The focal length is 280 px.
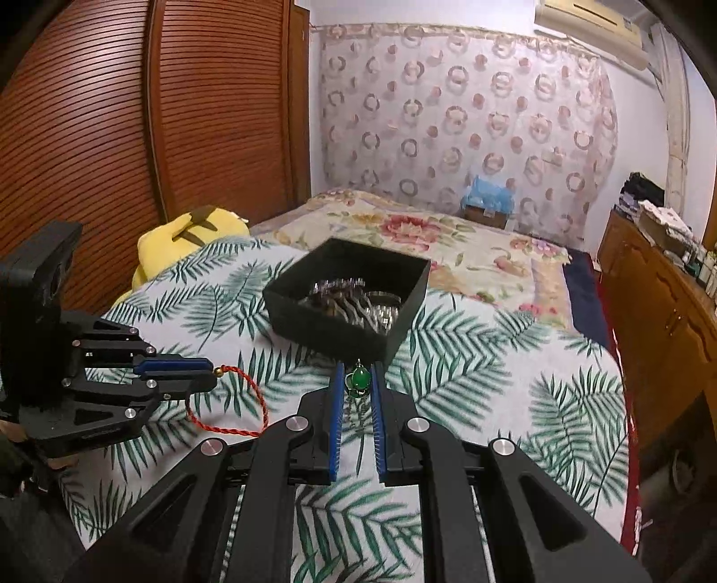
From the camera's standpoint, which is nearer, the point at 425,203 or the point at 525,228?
the point at 525,228

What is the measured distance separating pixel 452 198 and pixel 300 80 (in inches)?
60.62

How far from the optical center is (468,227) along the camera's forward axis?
121.8 cm

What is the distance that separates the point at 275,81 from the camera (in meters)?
0.951

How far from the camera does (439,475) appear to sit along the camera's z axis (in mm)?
58

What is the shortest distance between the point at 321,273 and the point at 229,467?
28.0 cm

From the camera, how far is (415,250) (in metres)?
1.032

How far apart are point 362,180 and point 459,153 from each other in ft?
2.715

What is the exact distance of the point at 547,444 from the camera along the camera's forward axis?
0.172 meters

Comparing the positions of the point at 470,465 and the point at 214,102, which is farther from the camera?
the point at 214,102

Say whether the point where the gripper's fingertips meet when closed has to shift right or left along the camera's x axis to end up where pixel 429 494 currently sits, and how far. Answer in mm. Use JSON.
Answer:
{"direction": "right", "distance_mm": 16}

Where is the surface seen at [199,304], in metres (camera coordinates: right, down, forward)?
(-0.209, 0.003, 0.323)

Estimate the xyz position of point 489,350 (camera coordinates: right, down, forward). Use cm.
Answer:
(13.8, 4.9, 26.2)

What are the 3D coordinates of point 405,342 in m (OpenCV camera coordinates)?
(0.048, 0.040, 0.274)

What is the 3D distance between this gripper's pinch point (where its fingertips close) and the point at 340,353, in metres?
0.118

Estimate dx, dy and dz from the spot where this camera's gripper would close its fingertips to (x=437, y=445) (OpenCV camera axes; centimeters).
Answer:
(2.2, 0.4, -6.0)

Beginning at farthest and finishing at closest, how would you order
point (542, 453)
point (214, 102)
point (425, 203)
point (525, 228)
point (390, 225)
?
point (425, 203), point (525, 228), point (390, 225), point (214, 102), point (542, 453)

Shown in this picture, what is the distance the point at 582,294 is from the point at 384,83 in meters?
1.909

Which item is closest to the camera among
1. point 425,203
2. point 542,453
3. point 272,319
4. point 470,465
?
point 470,465

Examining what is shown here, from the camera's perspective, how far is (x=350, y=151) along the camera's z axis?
203.5 cm

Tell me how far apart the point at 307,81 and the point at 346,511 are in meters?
2.518

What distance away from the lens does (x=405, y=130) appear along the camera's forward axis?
5.757ft

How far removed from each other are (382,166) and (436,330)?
2.046 metres

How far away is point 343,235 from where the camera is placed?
1.119 metres

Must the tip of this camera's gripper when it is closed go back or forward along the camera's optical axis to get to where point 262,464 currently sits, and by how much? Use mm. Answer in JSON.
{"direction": "back", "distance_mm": 69}

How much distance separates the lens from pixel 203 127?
756 millimetres

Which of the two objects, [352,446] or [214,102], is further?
[214,102]
